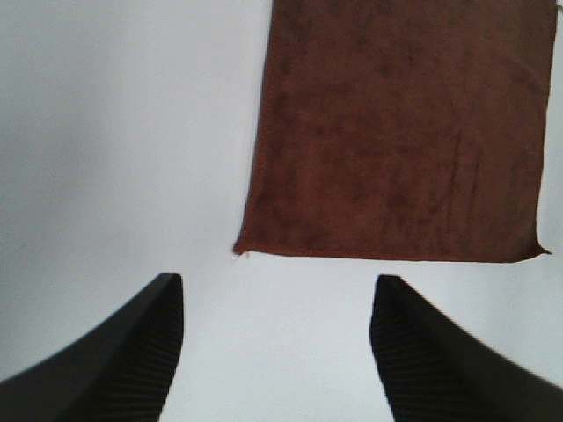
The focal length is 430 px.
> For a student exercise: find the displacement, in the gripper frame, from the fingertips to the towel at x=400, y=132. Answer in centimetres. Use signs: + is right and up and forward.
(9.1, 0.1, 20.8)
